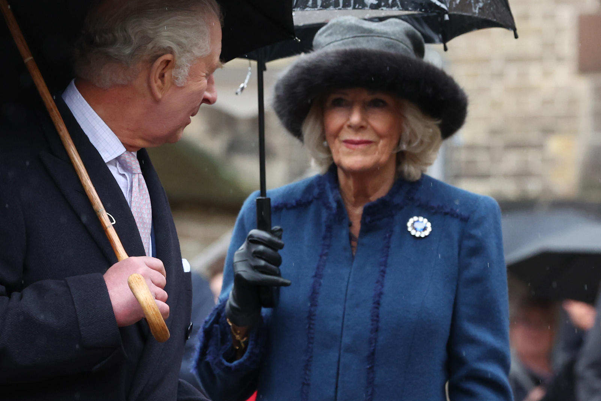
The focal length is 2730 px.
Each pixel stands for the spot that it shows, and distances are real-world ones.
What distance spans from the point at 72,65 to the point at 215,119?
814 inches

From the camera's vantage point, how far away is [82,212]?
5937mm

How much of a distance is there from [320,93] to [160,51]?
2.27 metres

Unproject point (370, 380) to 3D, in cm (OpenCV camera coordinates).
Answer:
(20, 52, 795)

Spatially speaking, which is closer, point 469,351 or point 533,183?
point 469,351

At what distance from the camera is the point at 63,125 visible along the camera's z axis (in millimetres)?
5975

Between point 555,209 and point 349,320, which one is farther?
point 555,209

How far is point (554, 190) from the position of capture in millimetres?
25027

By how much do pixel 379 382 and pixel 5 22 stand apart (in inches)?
79.5

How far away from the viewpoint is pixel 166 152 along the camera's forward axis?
27228 mm

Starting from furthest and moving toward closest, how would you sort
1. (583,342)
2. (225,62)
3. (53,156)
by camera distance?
(583,342) > (225,62) > (53,156)

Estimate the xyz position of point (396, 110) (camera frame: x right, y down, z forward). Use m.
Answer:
(0.30, -0.28, 8.52)

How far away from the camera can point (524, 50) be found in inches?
993

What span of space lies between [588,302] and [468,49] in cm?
903

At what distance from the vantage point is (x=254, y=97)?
86.4 feet

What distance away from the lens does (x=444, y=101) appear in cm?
857

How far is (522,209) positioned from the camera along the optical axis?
81.4 feet

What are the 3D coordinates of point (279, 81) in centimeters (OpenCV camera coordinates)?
(-7, -38, 880)

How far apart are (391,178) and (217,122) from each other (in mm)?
18380

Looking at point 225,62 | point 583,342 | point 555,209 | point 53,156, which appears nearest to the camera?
point 53,156

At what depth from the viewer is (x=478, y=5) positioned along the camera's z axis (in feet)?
27.2

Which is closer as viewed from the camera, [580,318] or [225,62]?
[225,62]

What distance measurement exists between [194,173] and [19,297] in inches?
843
